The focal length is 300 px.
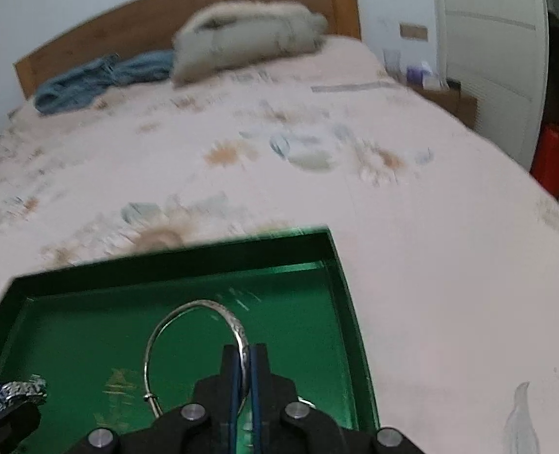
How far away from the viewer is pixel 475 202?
27.0cm

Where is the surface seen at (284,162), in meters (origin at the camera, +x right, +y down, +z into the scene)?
(0.007, -0.079, 0.361)

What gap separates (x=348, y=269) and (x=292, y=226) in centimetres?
6.8

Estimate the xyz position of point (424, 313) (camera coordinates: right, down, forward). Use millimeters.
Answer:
(97, 52, 175)

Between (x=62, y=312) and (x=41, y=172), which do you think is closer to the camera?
(x=62, y=312)

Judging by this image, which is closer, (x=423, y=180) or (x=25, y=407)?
(x=25, y=407)

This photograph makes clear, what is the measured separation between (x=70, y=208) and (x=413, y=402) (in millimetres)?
444

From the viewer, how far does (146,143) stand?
50.3 cm

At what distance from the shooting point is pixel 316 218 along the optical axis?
26.6cm

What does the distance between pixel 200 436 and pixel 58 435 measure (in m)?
0.152

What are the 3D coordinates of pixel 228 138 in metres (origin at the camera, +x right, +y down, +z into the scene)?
(-0.075, -0.139, 0.447)

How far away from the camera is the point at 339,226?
0.837ft

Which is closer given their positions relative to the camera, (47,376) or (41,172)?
(47,376)

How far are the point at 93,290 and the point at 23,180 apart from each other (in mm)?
585

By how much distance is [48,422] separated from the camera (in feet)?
0.400

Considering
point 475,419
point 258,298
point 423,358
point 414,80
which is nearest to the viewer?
point 475,419

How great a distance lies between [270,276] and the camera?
21.5 centimetres

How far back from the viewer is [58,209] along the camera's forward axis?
353mm

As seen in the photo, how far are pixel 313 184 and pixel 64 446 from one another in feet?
1.045

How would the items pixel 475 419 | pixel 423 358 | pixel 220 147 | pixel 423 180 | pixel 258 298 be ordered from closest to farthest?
pixel 475 419 → pixel 423 358 → pixel 258 298 → pixel 423 180 → pixel 220 147

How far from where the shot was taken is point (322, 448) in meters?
0.056

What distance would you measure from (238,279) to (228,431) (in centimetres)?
15.1

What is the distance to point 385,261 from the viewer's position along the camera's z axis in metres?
0.216
